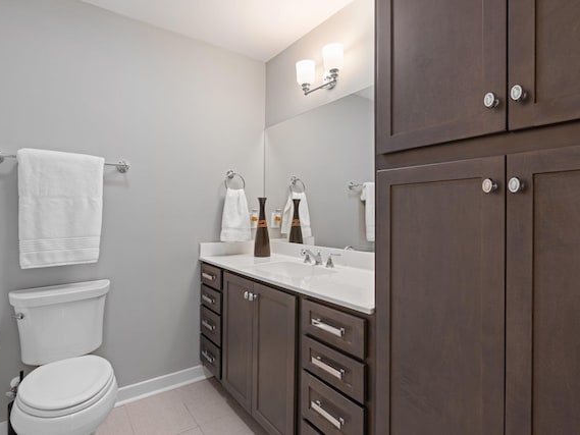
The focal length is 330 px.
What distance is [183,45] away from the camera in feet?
7.27

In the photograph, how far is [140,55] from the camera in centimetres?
204

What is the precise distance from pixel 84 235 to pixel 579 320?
6.59 ft

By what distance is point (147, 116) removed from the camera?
2.07 m

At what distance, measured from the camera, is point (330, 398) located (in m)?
1.21

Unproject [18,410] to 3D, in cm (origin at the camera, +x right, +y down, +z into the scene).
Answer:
(-106, 75, 123)

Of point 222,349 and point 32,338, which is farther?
point 222,349

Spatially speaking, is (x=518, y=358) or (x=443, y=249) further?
(x=443, y=249)

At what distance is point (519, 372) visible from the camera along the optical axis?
2.53 feet

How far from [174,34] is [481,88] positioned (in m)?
2.05

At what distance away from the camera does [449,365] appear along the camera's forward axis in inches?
35.2

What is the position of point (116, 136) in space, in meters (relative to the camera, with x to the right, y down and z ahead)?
(-1.07, -0.50, 1.96)

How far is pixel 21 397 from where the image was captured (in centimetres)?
125

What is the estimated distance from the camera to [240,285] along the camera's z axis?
5.82ft

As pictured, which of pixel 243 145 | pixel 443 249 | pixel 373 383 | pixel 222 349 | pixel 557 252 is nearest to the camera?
pixel 557 252

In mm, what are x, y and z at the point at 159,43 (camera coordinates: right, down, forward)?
(-860, -1146, 2112)

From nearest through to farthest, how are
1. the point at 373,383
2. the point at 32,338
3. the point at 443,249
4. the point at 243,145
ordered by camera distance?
the point at 443,249, the point at 373,383, the point at 32,338, the point at 243,145

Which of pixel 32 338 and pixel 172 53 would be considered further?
pixel 172 53

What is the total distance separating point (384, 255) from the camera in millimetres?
1065

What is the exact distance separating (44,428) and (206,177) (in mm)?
1605

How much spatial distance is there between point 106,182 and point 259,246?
3.48 feet

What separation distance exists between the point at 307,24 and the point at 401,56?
138cm

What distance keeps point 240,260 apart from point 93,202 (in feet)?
3.08
